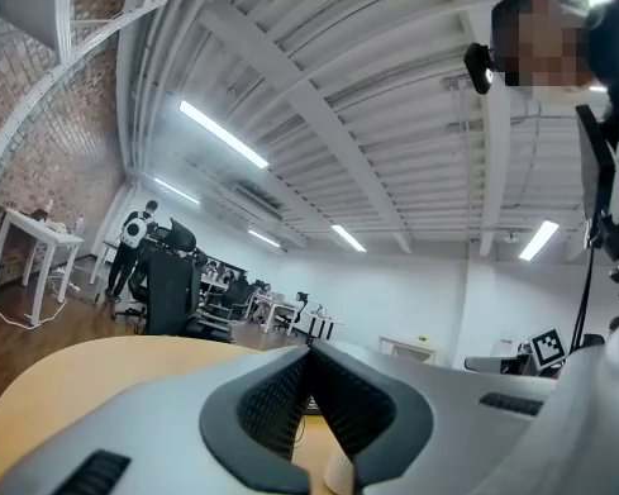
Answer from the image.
Is the gap between the camera and the spot at (x=324, y=182) smaller than 2 metres?
No.
What's the z-distance of the spot at (x=384, y=196) from the camera in metres? Leave out the unit.
2.68
Is the spot at (x=337, y=148) more remote from the camera than the spot at (x=389, y=269)?
No.
Which is the more faraway one, the spot at (x=152, y=375) or the spot at (x=417, y=271)?
spot at (x=417, y=271)
Give me the depth of the spot at (x=263, y=194). [metres] Leave out the unit.
3.80
Next, the distance between the spot at (x=417, y=271) and the spot at (x=337, y=148). [metres] Leave out the unit.
2.96
